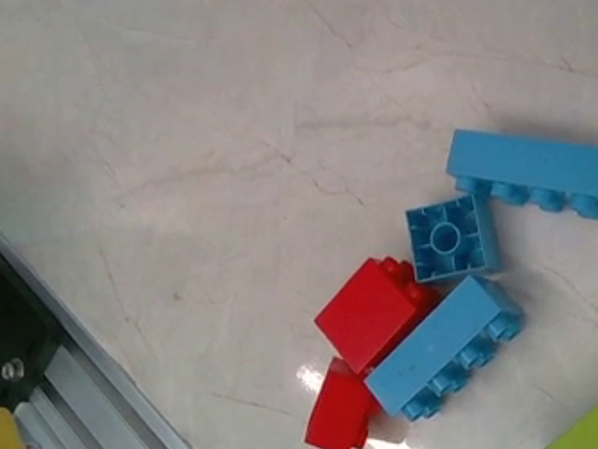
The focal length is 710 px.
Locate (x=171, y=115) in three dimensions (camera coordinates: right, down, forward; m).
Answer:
(-0.075, -0.065, 0.422)

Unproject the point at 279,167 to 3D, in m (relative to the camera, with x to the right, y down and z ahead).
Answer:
(-0.010, -0.030, 0.373)

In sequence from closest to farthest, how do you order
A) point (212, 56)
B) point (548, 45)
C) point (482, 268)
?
point (482, 268) < point (548, 45) < point (212, 56)

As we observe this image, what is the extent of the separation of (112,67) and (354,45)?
179mm

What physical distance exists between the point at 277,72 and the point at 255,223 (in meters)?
0.083

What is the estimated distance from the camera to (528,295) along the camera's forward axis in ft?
0.956

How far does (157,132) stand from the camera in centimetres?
42.6

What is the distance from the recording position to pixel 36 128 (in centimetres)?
48.9

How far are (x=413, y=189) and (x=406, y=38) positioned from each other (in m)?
0.077

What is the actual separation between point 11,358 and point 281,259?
19.4 cm

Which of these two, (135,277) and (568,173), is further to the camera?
(135,277)

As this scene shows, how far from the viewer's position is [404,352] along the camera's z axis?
285mm

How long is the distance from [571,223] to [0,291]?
349 millimetres

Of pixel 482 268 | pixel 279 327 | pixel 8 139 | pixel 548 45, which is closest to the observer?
pixel 482 268

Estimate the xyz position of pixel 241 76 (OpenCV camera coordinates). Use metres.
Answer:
(-0.032, -0.084, 0.398)

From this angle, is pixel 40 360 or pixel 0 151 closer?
pixel 40 360

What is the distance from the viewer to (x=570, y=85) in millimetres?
294

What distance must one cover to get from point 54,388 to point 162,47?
0.705 feet

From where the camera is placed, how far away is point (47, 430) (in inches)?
17.05

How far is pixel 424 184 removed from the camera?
1.068 feet

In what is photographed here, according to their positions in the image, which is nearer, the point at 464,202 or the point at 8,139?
the point at 464,202

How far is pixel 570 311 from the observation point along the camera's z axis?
11.06 inches

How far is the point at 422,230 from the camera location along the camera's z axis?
0.993ft
